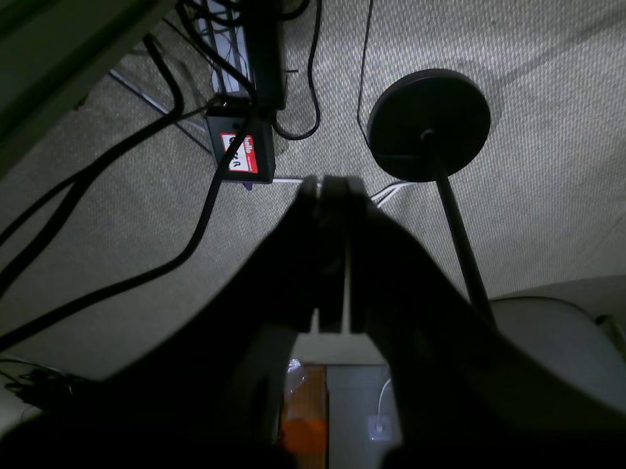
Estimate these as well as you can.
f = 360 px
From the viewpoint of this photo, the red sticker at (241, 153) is 59.4 cm away.
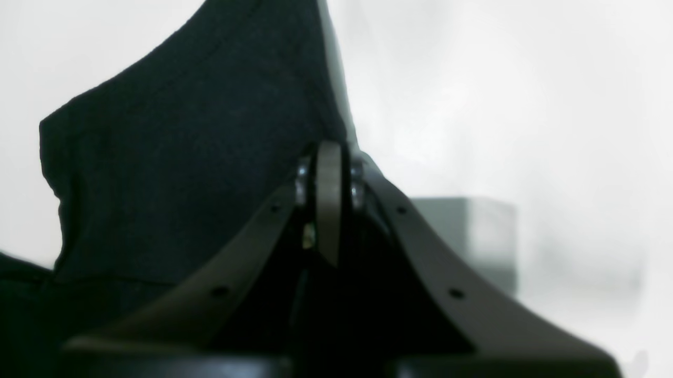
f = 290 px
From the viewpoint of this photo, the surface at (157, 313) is 5.2 cm away.
